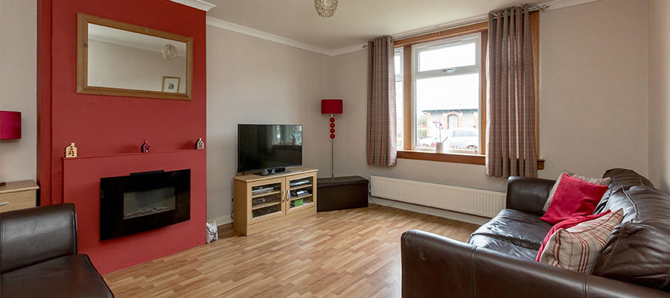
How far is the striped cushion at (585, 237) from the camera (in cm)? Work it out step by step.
Edge pixels: (621, 208), (582, 273)
True span ≈ 30.5 cm
Span in the image = √((621 - 582)² + (273 - 208)²) = 76 px
Focal length ≈ 300 px
Distance = focal length · true span / span in the image = 300 · 30.5 / 76 = 120.4 cm
